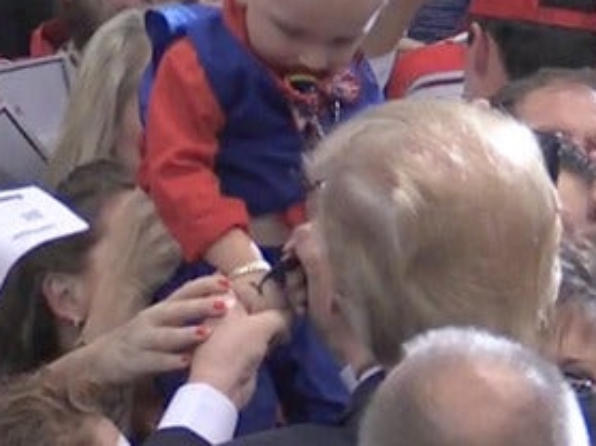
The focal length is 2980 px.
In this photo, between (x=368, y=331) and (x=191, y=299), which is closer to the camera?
(x=368, y=331)

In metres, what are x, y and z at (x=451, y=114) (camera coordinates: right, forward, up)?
(0.19, 3.74, 0.14)

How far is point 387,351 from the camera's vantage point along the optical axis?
3.62m

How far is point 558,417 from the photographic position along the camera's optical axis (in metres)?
3.10

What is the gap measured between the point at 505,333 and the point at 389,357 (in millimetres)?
154

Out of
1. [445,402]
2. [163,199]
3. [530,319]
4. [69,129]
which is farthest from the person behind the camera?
[69,129]

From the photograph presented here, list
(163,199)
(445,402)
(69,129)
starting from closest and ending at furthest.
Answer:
1. (445,402)
2. (163,199)
3. (69,129)

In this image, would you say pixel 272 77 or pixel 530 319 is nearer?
pixel 530 319

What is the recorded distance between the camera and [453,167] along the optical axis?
3.63 meters

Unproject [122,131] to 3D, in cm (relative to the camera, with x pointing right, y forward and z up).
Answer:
(-38, 639, 20)

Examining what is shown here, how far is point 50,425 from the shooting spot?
4.38 m

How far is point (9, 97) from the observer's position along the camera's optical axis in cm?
691

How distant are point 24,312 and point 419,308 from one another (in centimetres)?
206

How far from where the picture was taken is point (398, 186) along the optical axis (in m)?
3.62

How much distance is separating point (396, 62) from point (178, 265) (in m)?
1.35

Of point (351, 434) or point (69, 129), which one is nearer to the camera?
point (351, 434)

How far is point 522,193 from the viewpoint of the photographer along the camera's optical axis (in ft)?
11.9

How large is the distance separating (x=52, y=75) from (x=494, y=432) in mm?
3974

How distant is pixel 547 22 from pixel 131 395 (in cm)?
229

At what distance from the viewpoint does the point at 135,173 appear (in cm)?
603

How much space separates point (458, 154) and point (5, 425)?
103 centimetres

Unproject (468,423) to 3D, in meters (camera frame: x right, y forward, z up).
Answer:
(0.18, 3.05, -0.21)

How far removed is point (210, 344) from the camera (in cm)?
425
